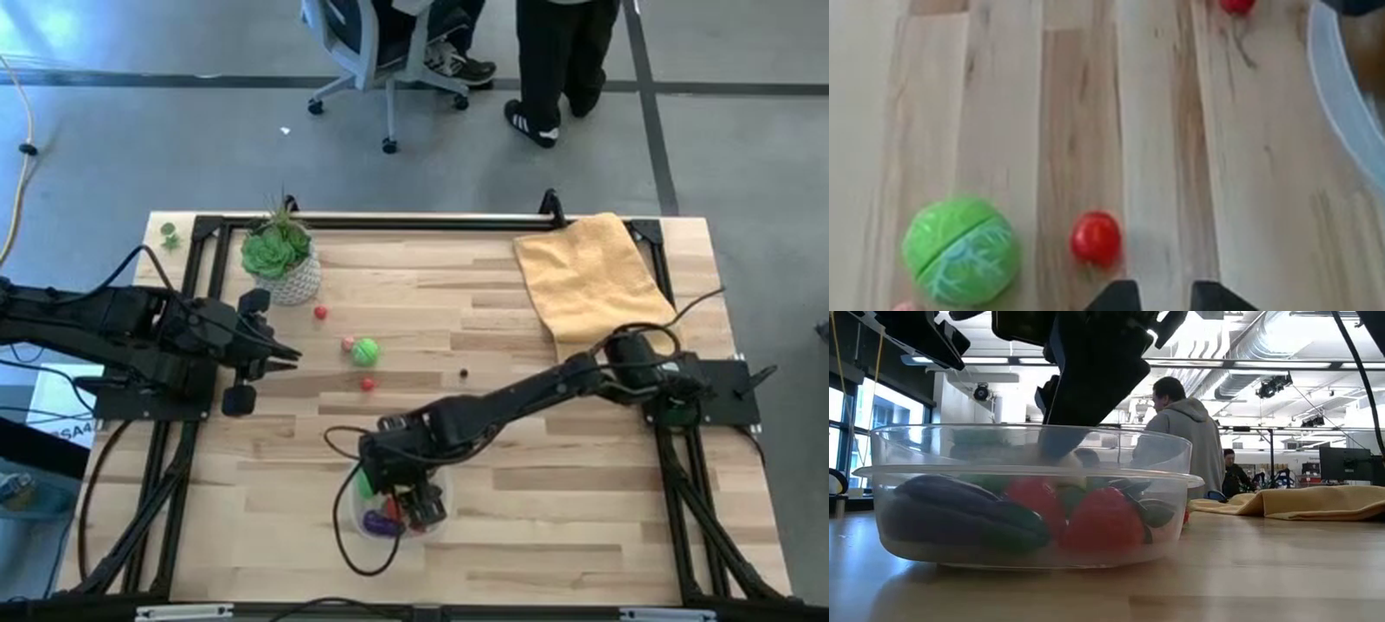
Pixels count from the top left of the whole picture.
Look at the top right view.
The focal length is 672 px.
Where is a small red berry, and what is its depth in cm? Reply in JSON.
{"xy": [1094, 237], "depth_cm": 30.1}
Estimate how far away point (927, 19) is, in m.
0.389
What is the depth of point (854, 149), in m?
0.351
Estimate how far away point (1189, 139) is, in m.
0.339
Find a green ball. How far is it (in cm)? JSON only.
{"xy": [957, 252], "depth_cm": 27.9}
